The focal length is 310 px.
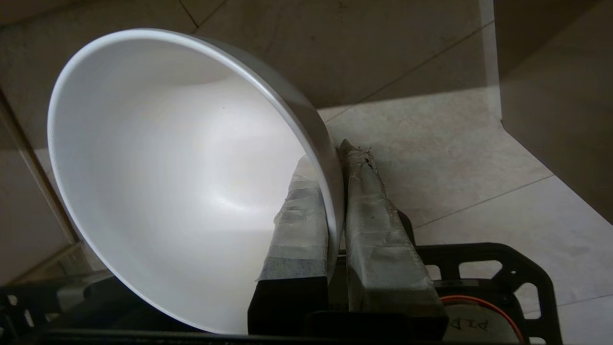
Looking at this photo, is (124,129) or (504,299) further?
(504,299)

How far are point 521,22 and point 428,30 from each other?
0.196 metres

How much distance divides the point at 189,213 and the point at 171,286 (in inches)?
1.25

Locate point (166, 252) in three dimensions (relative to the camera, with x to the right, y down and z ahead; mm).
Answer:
(-62, 34, 133)

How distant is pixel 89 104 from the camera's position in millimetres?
112

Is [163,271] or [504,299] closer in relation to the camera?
[163,271]

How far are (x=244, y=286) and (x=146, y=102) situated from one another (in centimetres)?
8.4

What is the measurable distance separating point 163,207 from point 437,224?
72.5cm

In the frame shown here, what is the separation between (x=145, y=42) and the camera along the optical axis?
0.090 meters

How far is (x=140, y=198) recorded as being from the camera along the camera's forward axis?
131mm

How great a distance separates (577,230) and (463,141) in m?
0.325

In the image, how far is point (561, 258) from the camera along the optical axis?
2.317 feet

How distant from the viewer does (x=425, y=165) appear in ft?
2.285

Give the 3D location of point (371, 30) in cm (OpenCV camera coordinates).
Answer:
(12.4, -28.5, 61.2)

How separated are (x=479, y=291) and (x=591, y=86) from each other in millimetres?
214

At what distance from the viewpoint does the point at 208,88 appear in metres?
0.117

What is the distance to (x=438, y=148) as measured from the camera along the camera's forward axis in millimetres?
674

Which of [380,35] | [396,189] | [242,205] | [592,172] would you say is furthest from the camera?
[396,189]

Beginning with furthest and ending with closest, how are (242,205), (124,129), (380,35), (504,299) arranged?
(380,35) → (504,299) → (242,205) → (124,129)

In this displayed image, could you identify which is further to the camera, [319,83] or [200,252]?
[319,83]

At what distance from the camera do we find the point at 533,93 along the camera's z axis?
41.4 cm

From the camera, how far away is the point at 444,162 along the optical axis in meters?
0.683

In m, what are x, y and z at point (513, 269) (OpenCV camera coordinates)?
(0.177, 0.082, 0.266)
